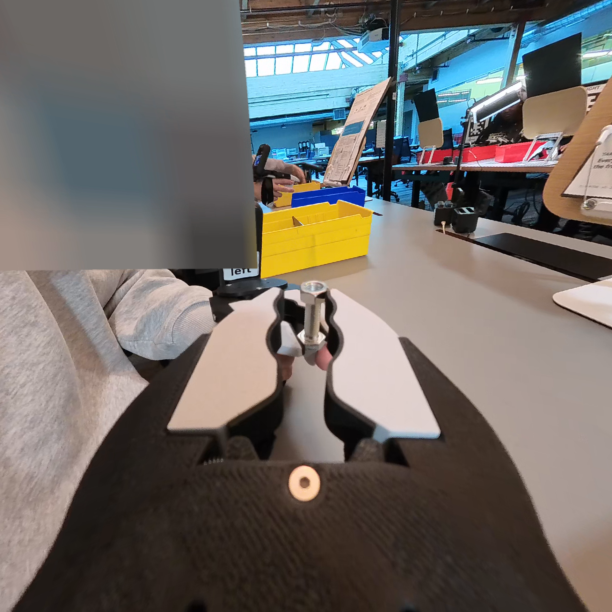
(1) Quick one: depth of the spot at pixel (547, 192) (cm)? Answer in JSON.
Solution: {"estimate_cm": 35.2}
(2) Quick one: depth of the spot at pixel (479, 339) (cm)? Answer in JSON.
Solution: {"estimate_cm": 33.0}
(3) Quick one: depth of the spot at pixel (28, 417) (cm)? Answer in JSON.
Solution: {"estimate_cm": 18.3}
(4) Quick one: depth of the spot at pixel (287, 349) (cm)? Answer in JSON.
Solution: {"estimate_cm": 16.1}
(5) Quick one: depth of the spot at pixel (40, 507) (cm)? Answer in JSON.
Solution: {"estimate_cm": 17.0}
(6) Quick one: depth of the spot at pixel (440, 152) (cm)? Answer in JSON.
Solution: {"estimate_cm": 252.8}
